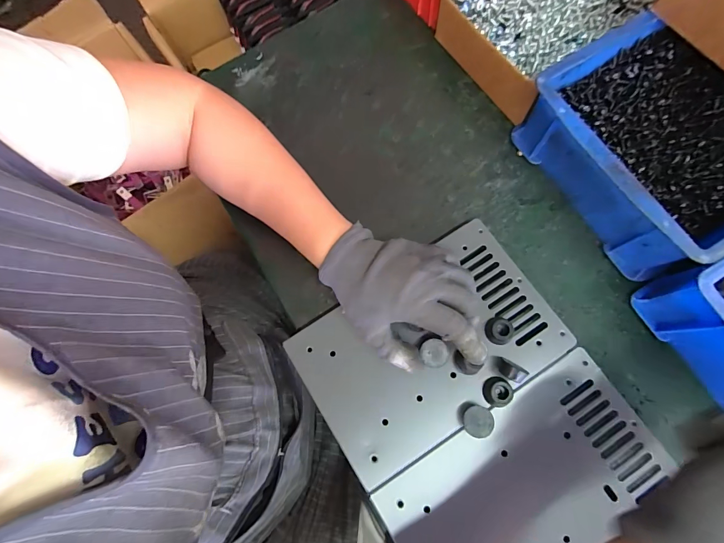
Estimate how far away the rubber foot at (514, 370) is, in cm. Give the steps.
Opposite edges: (495, 360), (527, 378)
Real span ≈ 3.2 cm
Span in the image = √((527 − 495)² + (378 − 360)²) = 37 px
Focal length ≈ 350 px
Distance = focal length × real span / span in the image = 350 × 3.2 / 37 = 30.3 cm
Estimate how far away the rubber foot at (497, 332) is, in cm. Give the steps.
Opposite edges: (484, 330), (514, 330)
Real span ≈ 2.6 cm
Span in the image = 514 − 484 = 30 px
Distance = focal length × real span / span in the image = 350 × 2.6 / 30 = 30.3 cm
